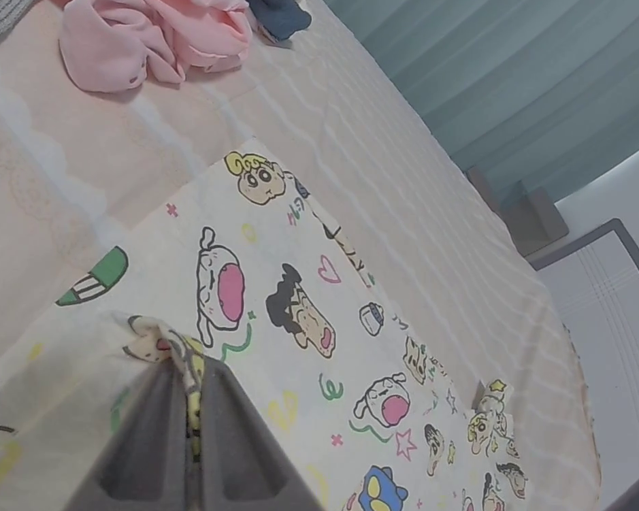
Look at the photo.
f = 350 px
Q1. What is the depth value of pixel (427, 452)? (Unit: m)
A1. 0.281 metres

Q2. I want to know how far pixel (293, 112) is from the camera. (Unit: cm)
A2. 34.5 centimetres

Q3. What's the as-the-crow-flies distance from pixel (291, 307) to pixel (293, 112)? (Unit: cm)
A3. 21.9 centimetres

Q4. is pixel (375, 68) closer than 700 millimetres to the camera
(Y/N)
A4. N

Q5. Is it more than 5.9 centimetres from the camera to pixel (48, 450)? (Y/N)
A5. Y

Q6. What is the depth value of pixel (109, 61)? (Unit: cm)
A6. 14.2 centimetres

